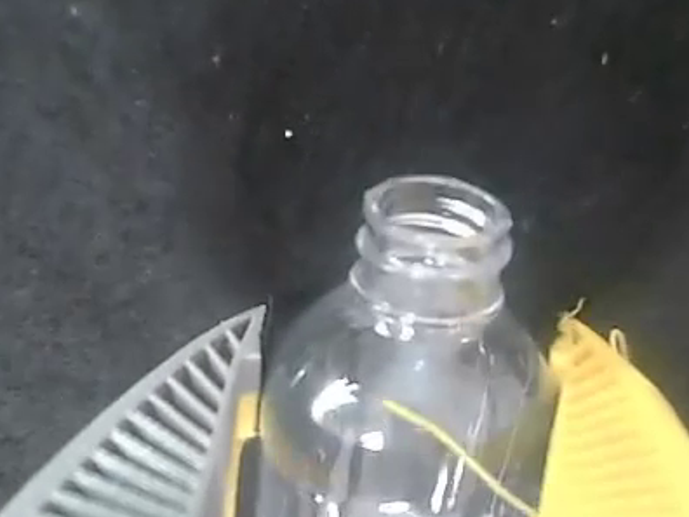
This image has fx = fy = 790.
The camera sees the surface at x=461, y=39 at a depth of 11 cm.
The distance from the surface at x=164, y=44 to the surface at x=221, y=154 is 2 cm.
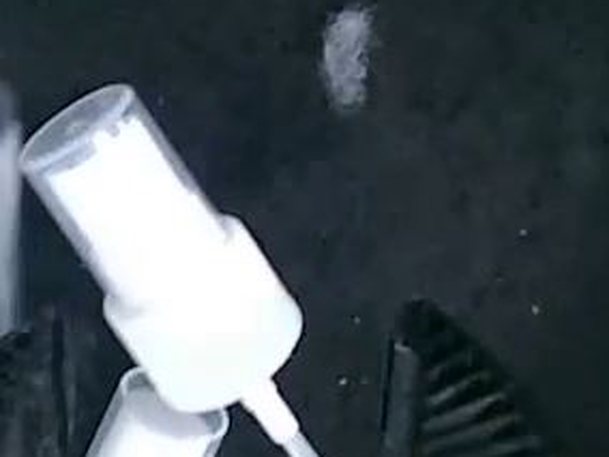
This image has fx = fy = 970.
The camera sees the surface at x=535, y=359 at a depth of 17 cm.
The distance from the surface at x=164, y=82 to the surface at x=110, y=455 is 6 cm.
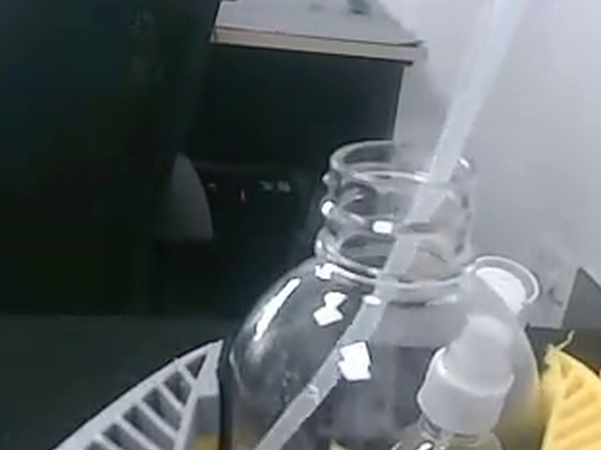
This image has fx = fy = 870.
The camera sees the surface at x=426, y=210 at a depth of 11 cm.
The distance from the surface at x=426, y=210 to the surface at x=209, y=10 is 60 cm.
